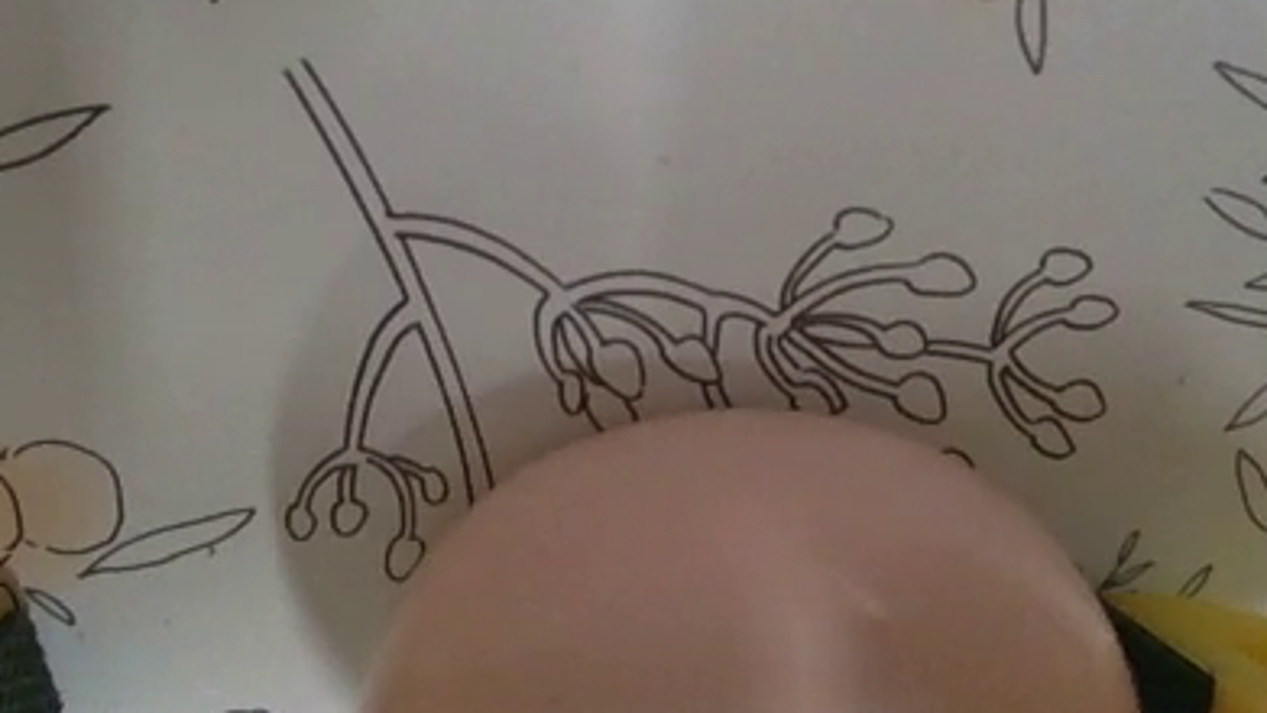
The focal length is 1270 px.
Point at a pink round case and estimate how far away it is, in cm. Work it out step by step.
Position in the image: (746, 698)
Edges: (367, 683), (1203, 683)
Size in pixels = 1203 − 367 = 836 px
Actual size ≈ 5.2 cm
Distance from the camera = focal length × actual size ÷ size in pixels = 1270 × 5.2 ÷ 836 = 7.9 cm
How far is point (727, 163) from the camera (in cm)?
7.7
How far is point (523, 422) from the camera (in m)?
0.08
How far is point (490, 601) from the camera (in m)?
0.08
